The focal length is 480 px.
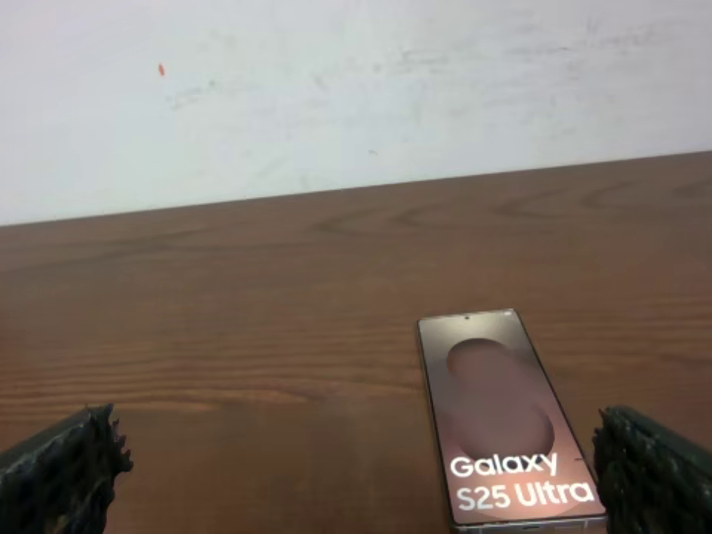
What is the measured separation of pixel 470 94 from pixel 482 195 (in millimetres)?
119

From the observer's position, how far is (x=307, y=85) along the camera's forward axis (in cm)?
55.6

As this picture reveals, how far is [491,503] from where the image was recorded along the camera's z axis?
24.3 cm

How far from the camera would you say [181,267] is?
1.609 feet

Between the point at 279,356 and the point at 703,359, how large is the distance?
0.956ft

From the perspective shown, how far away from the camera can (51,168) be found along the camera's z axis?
0.59 meters

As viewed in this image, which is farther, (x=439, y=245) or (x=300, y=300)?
(x=439, y=245)

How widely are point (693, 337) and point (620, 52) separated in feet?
1.19

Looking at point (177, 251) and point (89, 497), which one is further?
point (177, 251)

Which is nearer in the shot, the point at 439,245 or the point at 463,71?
the point at 439,245

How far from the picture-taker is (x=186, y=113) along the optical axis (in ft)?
1.86

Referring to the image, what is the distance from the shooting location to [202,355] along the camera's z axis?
372 millimetres

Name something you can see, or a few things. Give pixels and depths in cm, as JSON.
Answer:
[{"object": "pale wall", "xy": [310, 89], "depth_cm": 55.8}]

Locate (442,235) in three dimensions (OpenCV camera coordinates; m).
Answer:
(0.088, -0.032, 0.494)

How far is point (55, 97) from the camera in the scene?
0.56 meters

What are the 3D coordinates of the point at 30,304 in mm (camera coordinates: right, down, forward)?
(-319, 37, 461)

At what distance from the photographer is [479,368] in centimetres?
32.2

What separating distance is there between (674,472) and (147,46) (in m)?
0.60
